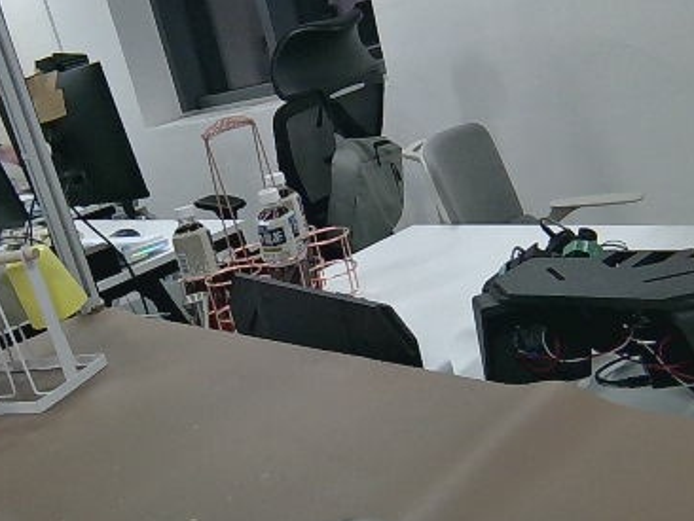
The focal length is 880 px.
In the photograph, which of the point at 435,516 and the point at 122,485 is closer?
the point at 435,516

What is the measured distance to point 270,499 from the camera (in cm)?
65.9

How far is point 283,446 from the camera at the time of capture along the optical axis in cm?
74.3

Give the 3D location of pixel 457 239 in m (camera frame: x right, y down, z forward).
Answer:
(0.199, -0.036, 1.610)

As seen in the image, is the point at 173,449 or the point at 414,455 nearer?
the point at 414,455

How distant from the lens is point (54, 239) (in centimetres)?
129.4

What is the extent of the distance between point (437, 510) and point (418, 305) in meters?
0.726

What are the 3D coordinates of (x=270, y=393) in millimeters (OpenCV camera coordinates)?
(-76, 132, 860)

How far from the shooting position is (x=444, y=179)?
1.777 m

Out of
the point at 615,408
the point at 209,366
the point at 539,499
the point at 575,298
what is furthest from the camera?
the point at 209,366

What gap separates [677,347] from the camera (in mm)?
838

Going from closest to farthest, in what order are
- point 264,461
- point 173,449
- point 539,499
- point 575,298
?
point 539,499 → point 264,461 → point 173,449 → point 575,298

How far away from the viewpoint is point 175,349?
106.1 centimetres

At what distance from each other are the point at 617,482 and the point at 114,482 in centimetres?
42.0

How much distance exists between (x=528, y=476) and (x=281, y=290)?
494 millimetres

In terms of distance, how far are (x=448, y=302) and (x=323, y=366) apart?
44.4 cm

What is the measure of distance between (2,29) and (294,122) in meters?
1.387

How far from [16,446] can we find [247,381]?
25.3 cm

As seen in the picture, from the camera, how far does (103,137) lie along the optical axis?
2058 millimetres

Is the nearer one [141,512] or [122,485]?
[141,512]

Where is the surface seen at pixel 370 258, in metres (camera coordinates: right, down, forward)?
(0.042, -0.003, 1.615)

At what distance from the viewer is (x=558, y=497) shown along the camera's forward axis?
1.889 ft

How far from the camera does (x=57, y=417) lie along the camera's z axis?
3.072 ft
